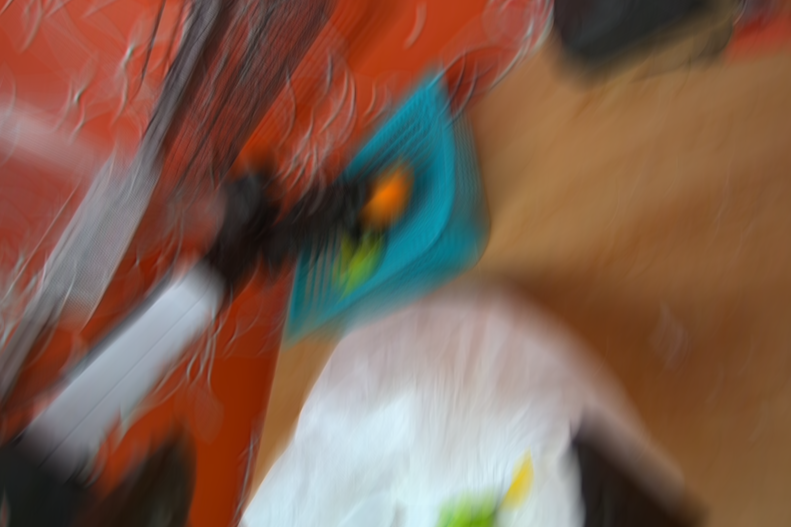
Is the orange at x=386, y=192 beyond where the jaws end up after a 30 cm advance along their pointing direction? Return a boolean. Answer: True
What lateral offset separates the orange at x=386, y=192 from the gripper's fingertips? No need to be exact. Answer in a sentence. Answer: Centering the tool tip on the orange at x=386, y=192 calls for a sideways translation of 1 cm right.
